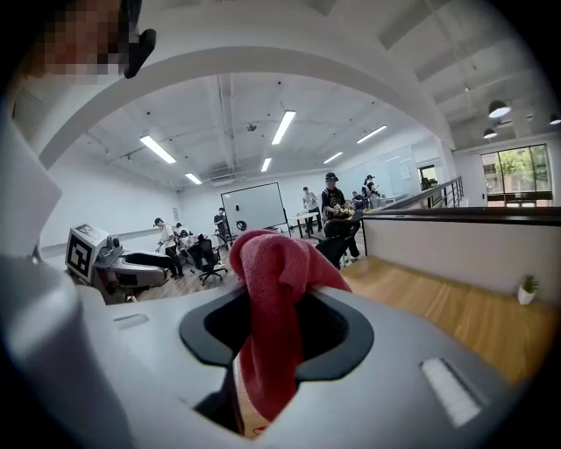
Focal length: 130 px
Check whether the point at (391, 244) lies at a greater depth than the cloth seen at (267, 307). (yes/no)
yes
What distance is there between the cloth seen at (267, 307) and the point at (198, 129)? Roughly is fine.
3.9 meters
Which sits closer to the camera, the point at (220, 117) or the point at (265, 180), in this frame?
the point at (220, 117)
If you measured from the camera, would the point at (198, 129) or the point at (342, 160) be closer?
the point at (198, 129)
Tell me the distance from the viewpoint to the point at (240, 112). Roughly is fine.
2.7 meters
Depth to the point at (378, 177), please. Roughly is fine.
4.5 meters
